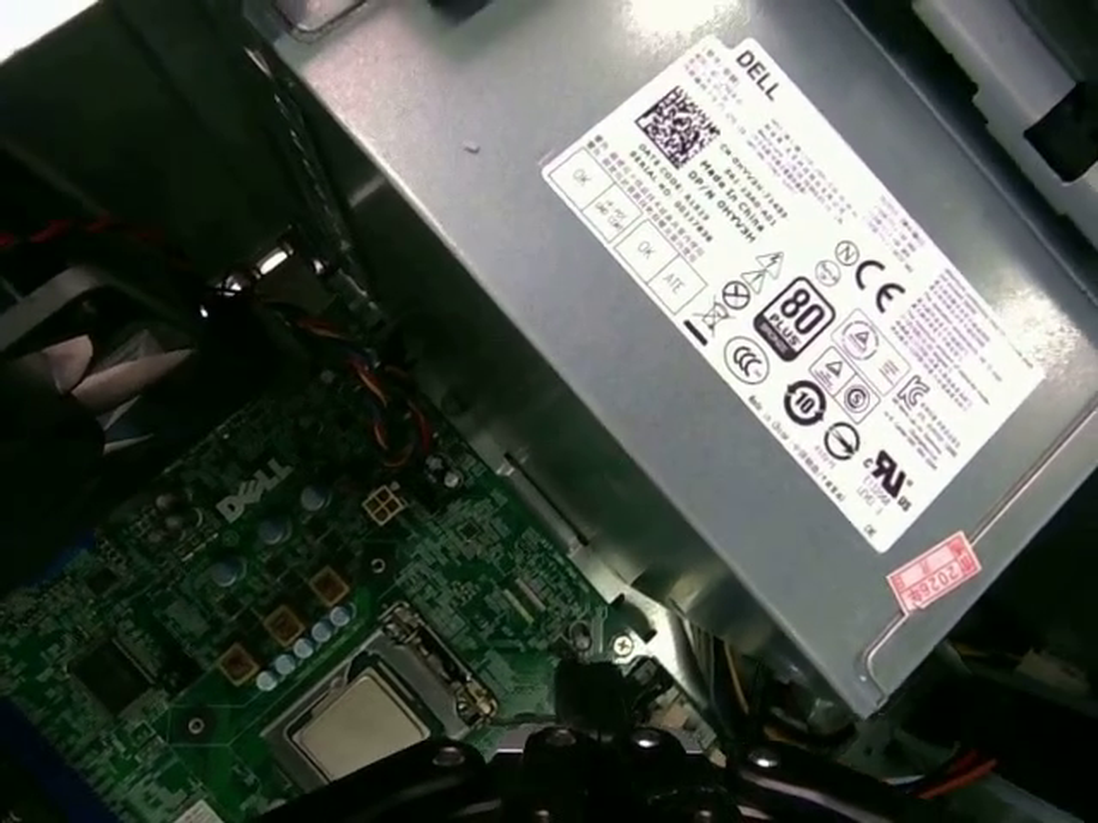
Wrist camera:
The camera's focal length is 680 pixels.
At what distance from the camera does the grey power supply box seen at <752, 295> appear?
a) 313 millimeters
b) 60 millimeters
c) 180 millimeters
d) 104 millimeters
d)
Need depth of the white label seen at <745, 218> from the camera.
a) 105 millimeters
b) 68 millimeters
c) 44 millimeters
a)
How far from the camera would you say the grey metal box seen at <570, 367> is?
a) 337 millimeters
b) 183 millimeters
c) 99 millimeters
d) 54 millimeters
c)
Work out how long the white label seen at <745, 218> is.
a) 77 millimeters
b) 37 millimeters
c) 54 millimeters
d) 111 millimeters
a)
